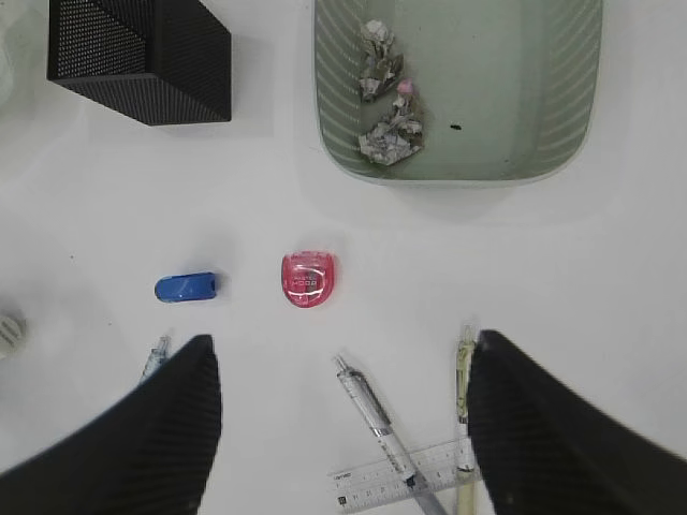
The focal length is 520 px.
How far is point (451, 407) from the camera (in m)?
0.370
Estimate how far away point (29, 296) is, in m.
0.440
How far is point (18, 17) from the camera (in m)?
0.439
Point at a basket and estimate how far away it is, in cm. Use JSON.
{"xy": [566, 107], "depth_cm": 32.4}
